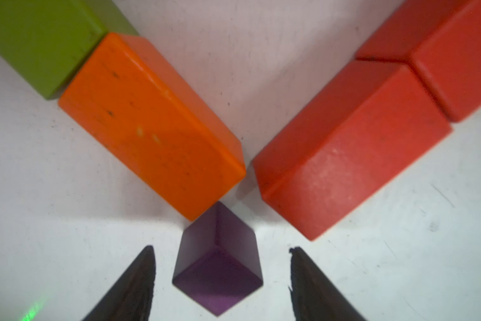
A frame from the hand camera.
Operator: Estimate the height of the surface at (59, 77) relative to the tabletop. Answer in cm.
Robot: 2.9 centimetres
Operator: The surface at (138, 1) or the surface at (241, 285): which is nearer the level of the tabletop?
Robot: the surface at (138, 1)
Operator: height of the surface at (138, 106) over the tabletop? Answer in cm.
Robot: 2.9 centimetres
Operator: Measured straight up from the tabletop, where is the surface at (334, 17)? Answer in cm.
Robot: 0.0 centimetres
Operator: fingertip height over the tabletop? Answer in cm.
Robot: 2.3 centimetres
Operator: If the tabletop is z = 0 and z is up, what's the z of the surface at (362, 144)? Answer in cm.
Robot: 2.8 centimetres
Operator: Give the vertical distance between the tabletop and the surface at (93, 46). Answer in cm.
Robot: 2.9 centimetres
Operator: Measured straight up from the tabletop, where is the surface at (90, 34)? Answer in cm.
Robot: 2.9 centimetres
